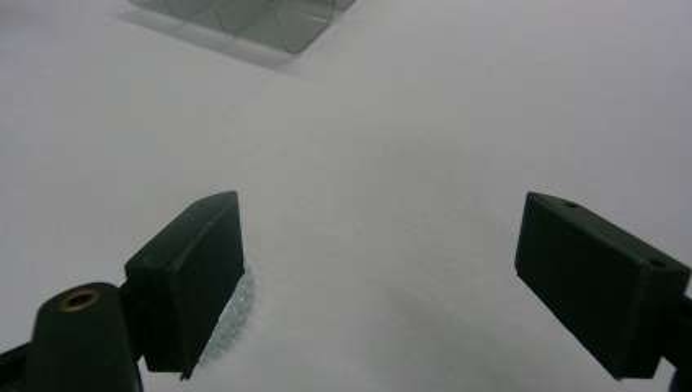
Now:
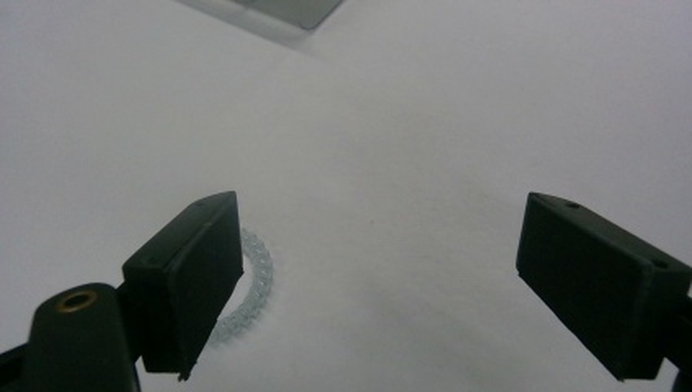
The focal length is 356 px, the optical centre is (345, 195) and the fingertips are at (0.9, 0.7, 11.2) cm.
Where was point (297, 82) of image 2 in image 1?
[284, 101]
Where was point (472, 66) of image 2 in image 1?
[459, 78]
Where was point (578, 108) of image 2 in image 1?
[569, 111]
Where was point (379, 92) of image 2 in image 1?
[366, 106]
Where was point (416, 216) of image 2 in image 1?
[405, 224]
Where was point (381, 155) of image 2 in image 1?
[367, 166]
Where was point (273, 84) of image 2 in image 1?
[259, 104]
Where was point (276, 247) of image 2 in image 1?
[259, 262]
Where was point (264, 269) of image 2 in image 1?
[245, 284]
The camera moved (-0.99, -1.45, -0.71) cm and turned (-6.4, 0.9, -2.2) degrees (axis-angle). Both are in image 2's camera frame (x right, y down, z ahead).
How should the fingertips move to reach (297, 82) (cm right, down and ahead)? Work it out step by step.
Same point in image 1: (284, 101)
Lens distortion: small
With the camera's turn undone = (284, 101) rotated by (6.4, -0.9, 2.2) degrees = (280, 54)
Disparity in y = 54 - 82 = -28 px
Pixels from centre = 54 - 195 = -141 px
Depth = (focal length * move down - pixels from centre * move ahead) / disparity = (356 * (-1.45) - (-141) * (-0.71)) / (-28) = (-516.2 - 100.11) / (-28) = -616.31 / (-28) = 22.0 cm
Right of the camera = (x - centre x) * depth / focal length = (297 - 345) * 22.0 / 356 = -3.0 cm
Down from the camera = (y - centre y) * depth / focal length = (82 - 195) * 22.0 / 356 = -7.0 cm
Offset = (right, down, depth) - fingertips = (-3.0, -7.0, 22.0) - (0.9, 0.7, 11.2) = (-3.9, -7.7, 10.8) cm
Would the fingertips close on that exact spot? no
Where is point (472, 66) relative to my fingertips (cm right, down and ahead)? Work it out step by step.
Same point in image 1: (459, 78)
Lens distortion: small
With the camera's turn undone = (459, 78) rotated by (6.4, -0.9, 2.2) degrees = (463, 37)
Disparity in y = 37 - 66 = -29 px
Pixels from centre = 37 - 195 = -158 px
Depth = (focal length * move down - pixels from centre * move ahead) / disparity = (356 * (-1.45) - (-158) * (-0.71)) / (-29) = (-516.2 - 112.18) / (-29) = -628.38 / (-29) = 21.7 cm
Right of the camera = (x - centre x) * depth / focal length = (472 - 345) * 21.7 / 356 = 7.7 cm
Down from the camera = (y - centre y) * depth / focal length = (66 - 195) * 21.7 / 356 = -7.9 cm
Offset = (right, down, depth) - fingertips = (7.7, -7.9, 21.7) - (0.9, 0.7, 11.2) = (6.8, -8.6, 10.5) cm
Would the fingertips close on that exact spot? no
